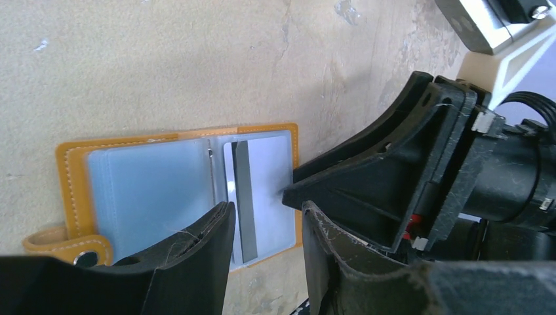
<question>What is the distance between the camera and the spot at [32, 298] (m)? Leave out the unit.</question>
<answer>0.032</answer>
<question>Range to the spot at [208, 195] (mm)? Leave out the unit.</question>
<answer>179</answer>
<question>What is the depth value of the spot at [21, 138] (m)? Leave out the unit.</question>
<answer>0.126</answer>
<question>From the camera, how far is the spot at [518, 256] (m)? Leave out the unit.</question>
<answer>0.280</answer>
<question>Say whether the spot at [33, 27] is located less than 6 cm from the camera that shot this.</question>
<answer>no</answer>
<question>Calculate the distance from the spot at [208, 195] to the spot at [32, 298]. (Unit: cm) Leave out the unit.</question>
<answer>14.8</answer>
